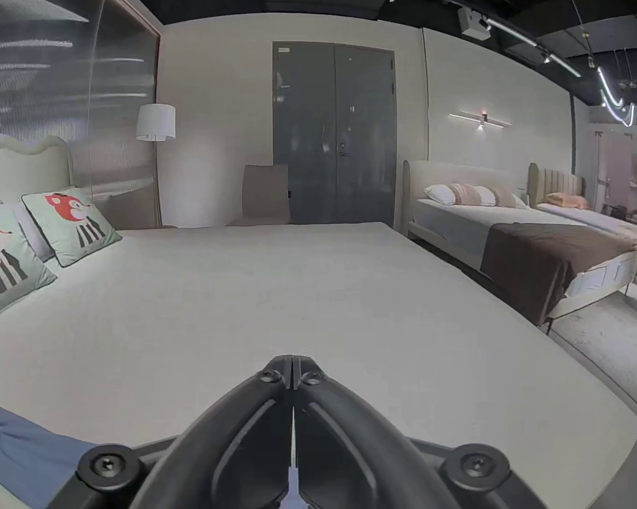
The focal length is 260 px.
Operator: How far away does the spot at (86, 283) sit from the point where this was shot?
Robot: 63.2 cm
Operator: Estimate the distance from the camera to the spot at (203, 430).
Robot: 6.0 cm
Operator: Distance from camera to the spot at (427, 194): does it exceed 500 cm? Write 1 for yes and 0 for no.
Robot: 0
Operator: What's the depth of the spot at (213, 189) in this frame?
Robot: 275.7 cm
Operator: What distance separates the spot at (95, 329) from the camera?
Robot: 43.1 cm
Operator: quick q: the spot at (265, 399) under 20 cm from the cam? Write 1 for yes and 0 for no.
Robot: 1
Operator: How far away does the spot at (110, 47) sit from the point where this was shot?
Robot: 128.7 cm
